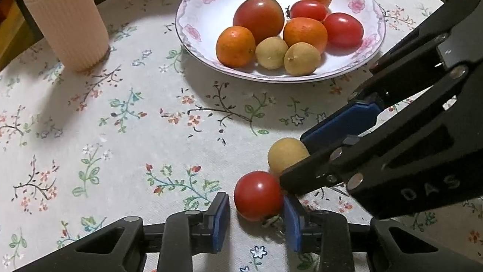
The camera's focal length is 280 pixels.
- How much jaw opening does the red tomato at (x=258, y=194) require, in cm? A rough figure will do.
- Around 3cm.
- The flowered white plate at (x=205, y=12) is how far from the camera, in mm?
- Around 241mm.
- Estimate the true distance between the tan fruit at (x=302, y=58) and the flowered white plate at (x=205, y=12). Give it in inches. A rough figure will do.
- Around 5in.
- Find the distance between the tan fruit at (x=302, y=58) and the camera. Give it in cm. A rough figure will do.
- Around 18cm.
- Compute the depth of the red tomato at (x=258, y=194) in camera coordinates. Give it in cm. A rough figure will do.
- Around 15cm.
